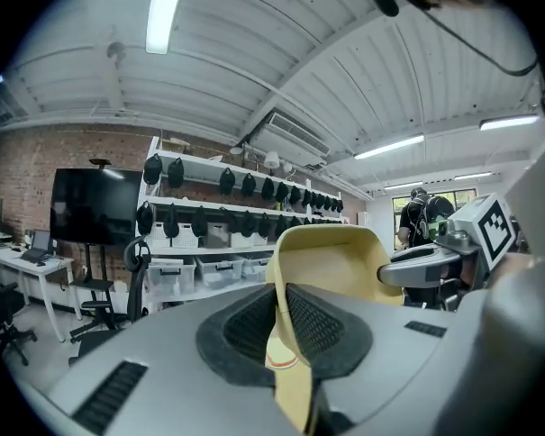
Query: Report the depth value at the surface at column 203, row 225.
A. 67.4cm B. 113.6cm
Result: B
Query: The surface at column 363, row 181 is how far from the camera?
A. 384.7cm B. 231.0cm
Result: A
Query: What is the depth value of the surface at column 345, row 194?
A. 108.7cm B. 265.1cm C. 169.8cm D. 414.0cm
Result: D
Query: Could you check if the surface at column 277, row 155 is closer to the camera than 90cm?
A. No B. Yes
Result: A
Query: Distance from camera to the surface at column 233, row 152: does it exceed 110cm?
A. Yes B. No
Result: A
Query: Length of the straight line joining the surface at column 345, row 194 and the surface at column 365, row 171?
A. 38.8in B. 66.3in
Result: A
